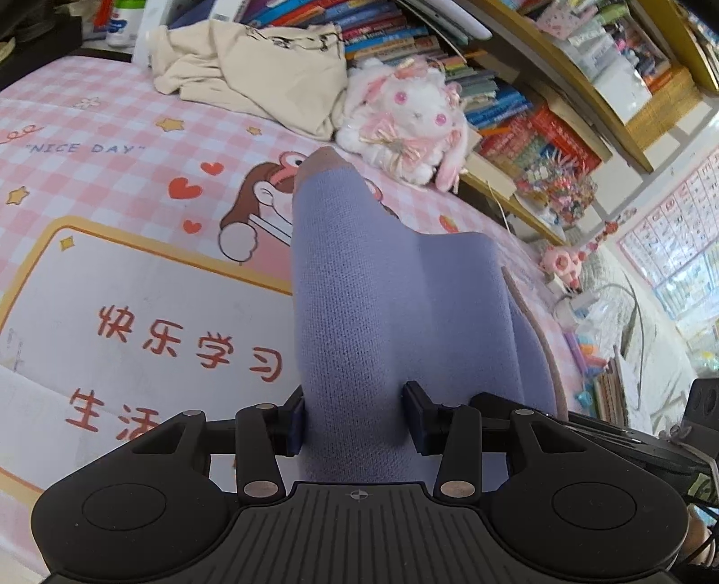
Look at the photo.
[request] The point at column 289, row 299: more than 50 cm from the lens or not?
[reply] no
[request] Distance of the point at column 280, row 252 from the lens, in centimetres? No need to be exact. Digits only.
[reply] 29
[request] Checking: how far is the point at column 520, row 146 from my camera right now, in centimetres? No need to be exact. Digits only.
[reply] 53
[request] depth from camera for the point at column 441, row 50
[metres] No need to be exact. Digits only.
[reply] 0.43
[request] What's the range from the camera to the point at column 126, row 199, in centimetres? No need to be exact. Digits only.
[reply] 23
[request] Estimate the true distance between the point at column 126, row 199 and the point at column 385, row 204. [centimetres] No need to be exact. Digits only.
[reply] 30
